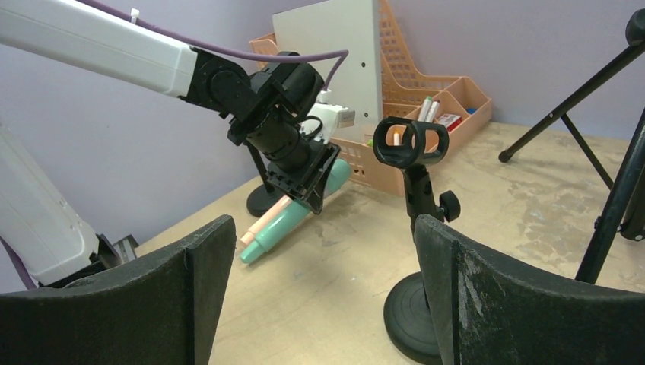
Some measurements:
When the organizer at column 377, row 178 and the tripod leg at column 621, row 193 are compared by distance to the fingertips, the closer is the tripod leg.
